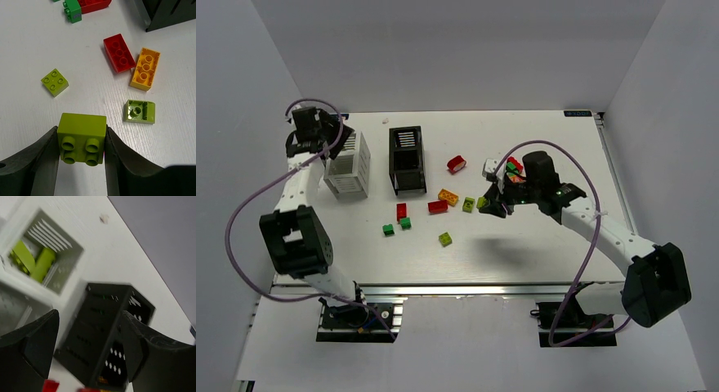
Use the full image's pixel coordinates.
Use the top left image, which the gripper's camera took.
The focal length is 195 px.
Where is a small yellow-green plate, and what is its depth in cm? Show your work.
Location: (55, 82)
Endpoints: (48, 74), (62, 91)
Span in pixels = sqrt((62 - 48)**2 + (91 - 74)**2) = 22 px
Real span ~ 3.5 cm
Distance from the camera = focal length * real span / span in pixels = 195 * 3.5 / 22 = 31.0 cm
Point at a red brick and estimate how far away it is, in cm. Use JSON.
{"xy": [120, 53], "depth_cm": 32.3}
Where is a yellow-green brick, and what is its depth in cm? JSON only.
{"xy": [81, 139], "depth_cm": 12.7}
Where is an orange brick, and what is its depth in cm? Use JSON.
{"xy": [145, 69], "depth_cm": 32.5}
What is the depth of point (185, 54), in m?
0.342
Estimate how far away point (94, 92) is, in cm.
32.6
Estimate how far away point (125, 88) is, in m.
0.328
